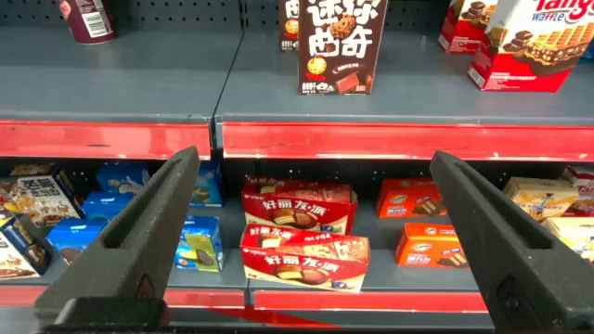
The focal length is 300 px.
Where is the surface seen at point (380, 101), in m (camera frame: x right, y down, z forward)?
(0.108, -0.080, 0.386)

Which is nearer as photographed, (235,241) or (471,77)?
(471,77)

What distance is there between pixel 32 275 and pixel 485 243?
0.779m

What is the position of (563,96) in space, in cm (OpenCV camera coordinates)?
(34.3, -8.8, 38.8)

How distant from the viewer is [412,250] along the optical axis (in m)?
0.631

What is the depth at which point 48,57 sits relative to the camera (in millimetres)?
472

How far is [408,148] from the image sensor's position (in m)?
0.370

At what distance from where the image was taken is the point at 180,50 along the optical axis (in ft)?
1.635

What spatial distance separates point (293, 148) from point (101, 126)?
22.5 cm

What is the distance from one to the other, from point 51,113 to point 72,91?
53mm

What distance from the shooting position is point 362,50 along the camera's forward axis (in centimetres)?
37.4

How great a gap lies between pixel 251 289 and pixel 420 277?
35.1 cm

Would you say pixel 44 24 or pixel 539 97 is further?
pixel 44 24

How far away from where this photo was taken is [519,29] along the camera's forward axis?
349 mm

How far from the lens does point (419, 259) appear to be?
64.8cm

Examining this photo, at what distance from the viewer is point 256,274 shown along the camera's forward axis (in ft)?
1.982

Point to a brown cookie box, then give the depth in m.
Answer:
[336,46], 0.371 m
